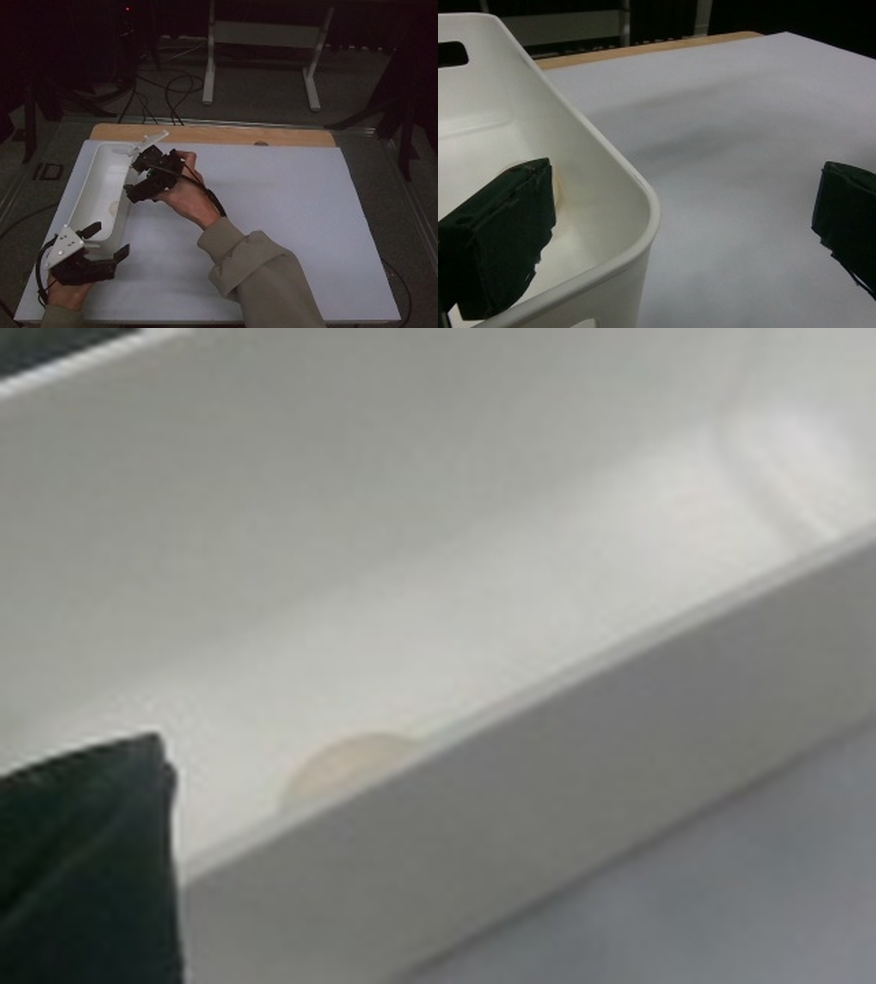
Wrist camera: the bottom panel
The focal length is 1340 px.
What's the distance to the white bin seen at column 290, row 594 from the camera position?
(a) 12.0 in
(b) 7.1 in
(a) 12.0 in
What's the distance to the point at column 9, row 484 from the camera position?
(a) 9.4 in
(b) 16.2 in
(a) 9.4 in
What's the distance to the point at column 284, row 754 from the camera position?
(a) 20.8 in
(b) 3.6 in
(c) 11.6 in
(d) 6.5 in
(c) 11.6 in
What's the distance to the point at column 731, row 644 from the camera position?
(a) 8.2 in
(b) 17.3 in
(a) 8.2 in
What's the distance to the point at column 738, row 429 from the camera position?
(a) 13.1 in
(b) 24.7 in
(a) 13.1 in
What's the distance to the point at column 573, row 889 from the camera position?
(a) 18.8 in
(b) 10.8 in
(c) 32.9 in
(b) 10.8 in
